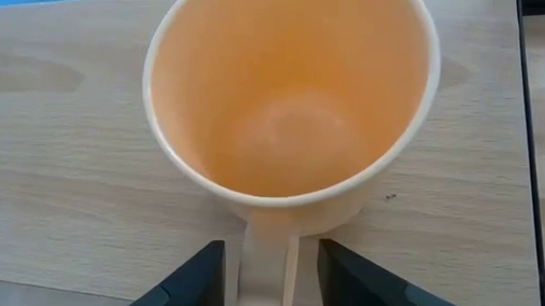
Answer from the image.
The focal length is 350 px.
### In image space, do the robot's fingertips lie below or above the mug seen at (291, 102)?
Below

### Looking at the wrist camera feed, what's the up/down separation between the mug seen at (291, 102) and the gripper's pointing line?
4.0 centimetres up

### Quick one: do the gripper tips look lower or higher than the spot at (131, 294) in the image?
Higher

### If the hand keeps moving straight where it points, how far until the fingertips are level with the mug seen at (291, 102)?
Approx. 6.2 centimetres

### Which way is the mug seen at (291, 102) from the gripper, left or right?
Right

